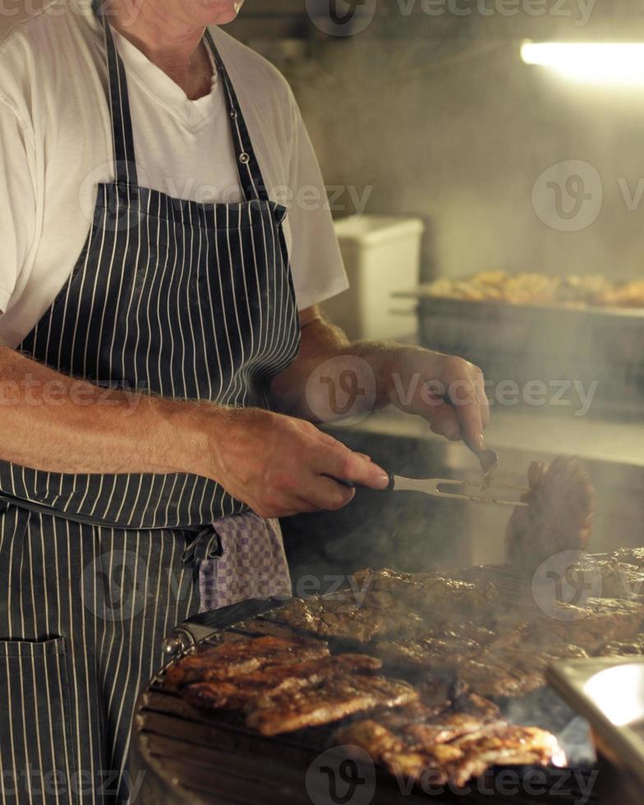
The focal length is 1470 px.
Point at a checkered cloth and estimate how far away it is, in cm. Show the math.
Position in the image: (244, 563)
Edge pixels: (204, 611), (277, 520)
Span in pixels = sqrt((277 - 204)^2 + (611 - 520)^2) = 117 px
Real span ≈ 13.2 cm
Depth = focal length * real span / span in pixels = 1470 * 13.2 / 117 = 165.8 cm
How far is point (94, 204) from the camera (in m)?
1.52
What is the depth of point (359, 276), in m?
2.58
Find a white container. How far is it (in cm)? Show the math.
Position in the image: (377, 274)
Edge pixels: (367, 337), (385, 217)
Span in pixels = sqrt((385 - 367)^2 + (337 - 217)^2) = 121 px
Real span ≈ 21.5 cm
Depth = focal length * real span / span in pixels = 1470 * 21.5 / 121 = 261.2 cm
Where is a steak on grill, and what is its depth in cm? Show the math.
Position in the image: (276, 680)
Edge pixels: (187, 700), (379, 660)
Span in pixels = sqrt((379 - 187)^2 + (700 - 660)^2) = 196 px
Real span ≈ 17.3 cm
Depth = focal length * real span / span in pixels = 1470 * 17.3 / 196 = 129.8 cm
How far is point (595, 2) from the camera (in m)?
2.21
